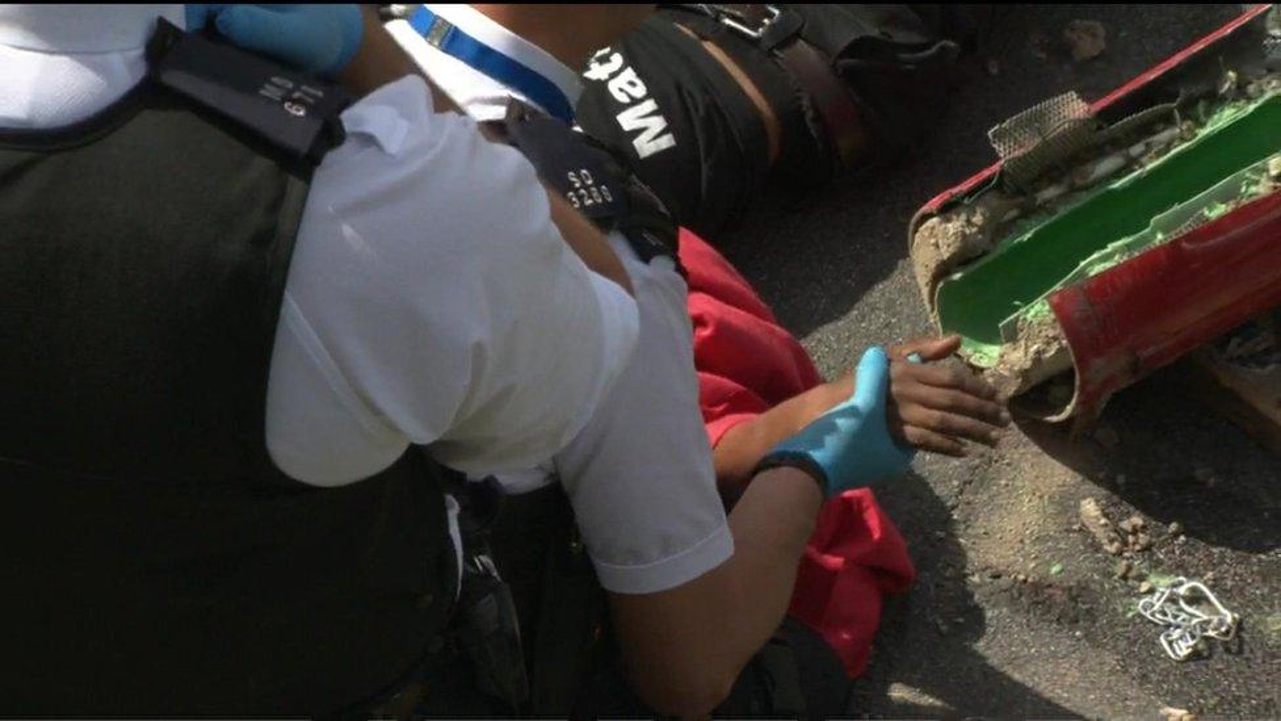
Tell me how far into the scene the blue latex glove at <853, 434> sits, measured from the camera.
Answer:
I'd say 2.05m.
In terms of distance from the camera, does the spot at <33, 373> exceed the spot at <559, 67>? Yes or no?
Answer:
No
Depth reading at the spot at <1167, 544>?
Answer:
Looks like 2.24m.
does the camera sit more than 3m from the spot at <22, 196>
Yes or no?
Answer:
No
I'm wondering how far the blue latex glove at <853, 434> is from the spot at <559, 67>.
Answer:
Around 0.45m, point to point.
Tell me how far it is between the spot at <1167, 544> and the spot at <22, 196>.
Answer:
The distance is about 1.26m.
